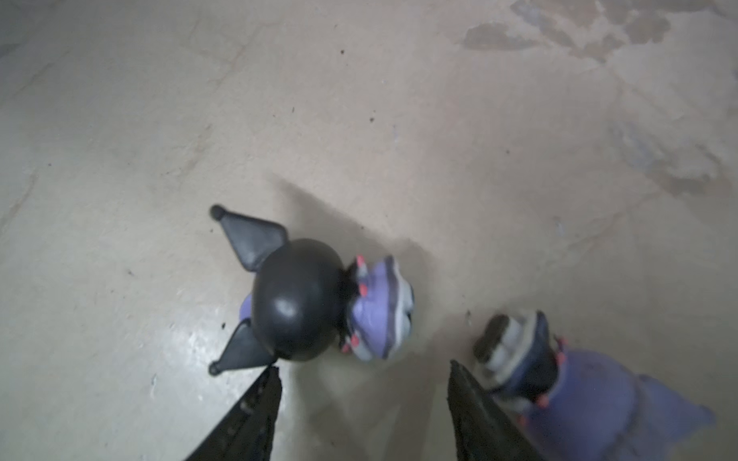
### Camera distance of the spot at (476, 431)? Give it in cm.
Maybe 7.4cm.

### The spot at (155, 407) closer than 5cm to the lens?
no

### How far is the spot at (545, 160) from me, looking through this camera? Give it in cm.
I'd estimate 11.8cm.

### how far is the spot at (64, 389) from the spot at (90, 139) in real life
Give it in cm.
About 10.1cm, straight-line.

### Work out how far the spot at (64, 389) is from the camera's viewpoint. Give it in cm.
Close to 10.8cm.

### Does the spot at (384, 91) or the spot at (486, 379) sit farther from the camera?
The spot at (384, 91) is further away.

